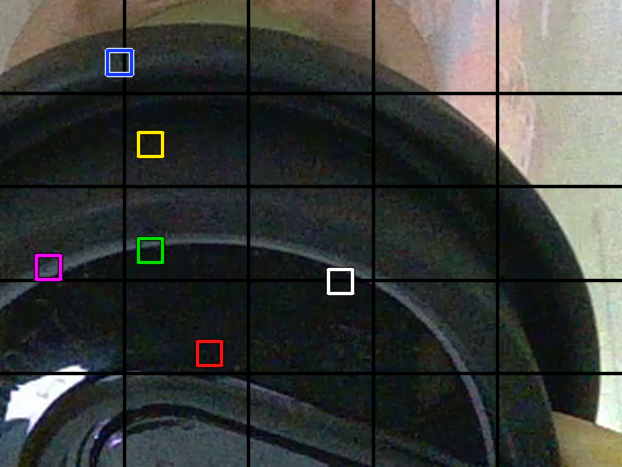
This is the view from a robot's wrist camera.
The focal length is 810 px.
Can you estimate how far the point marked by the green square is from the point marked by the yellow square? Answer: 1.3 centimetres
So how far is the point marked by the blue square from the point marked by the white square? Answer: 3.3 centimetres
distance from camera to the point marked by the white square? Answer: 8.2 centimetres
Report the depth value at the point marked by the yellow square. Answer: 8.4 centimetres
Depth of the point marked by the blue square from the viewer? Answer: 8.5 centimetres
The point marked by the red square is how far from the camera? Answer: 8.4 centimetres
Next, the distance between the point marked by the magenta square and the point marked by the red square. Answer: 1.9 centimetres
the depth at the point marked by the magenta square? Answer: 7.6 centimetres
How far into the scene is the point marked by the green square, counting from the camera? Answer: 7.8 centimetres
